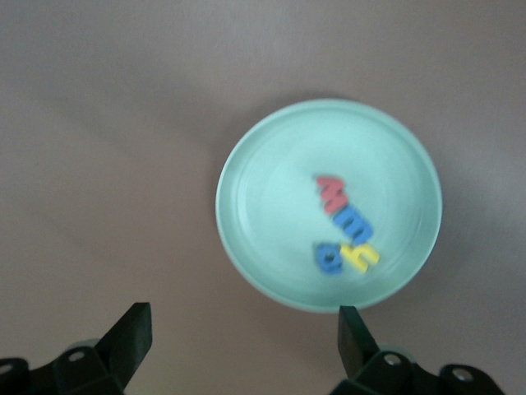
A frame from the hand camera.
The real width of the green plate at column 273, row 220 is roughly 20 cm.
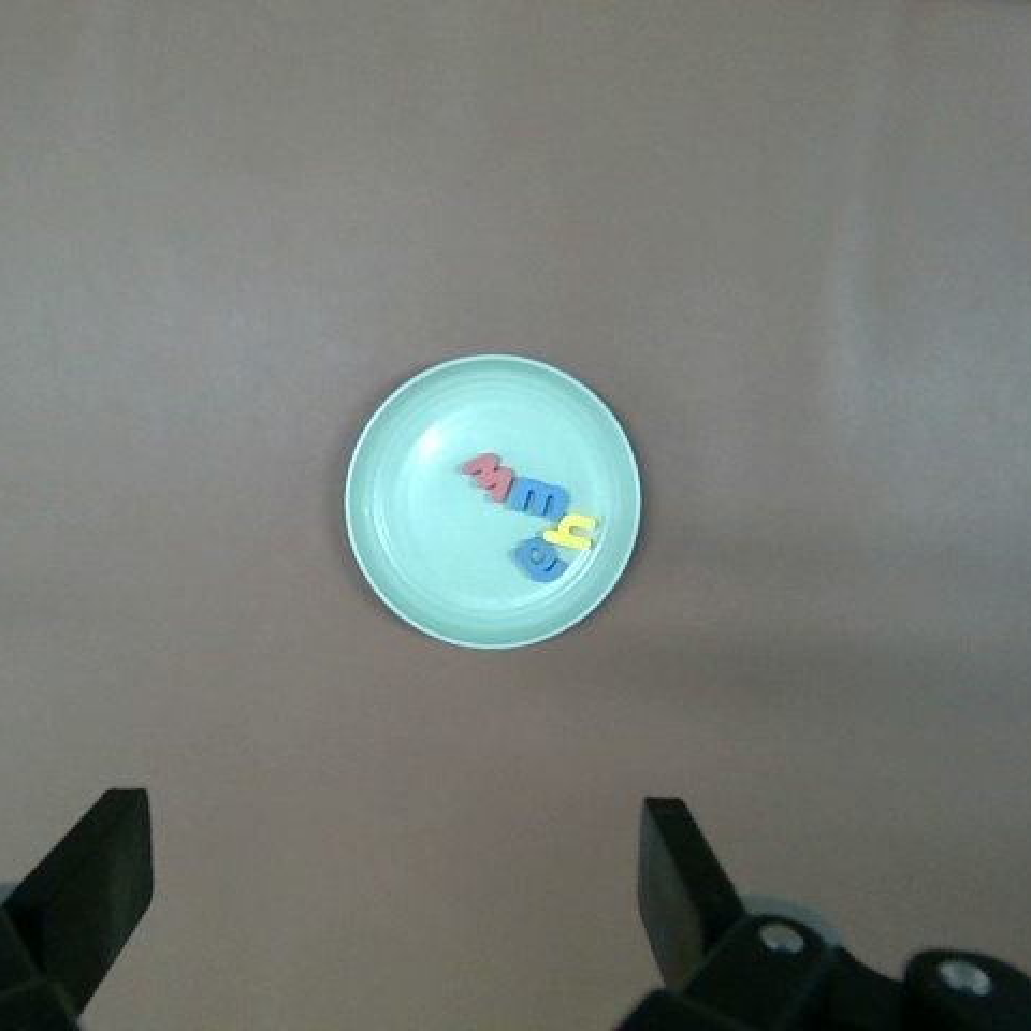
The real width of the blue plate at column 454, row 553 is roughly 20 cm.
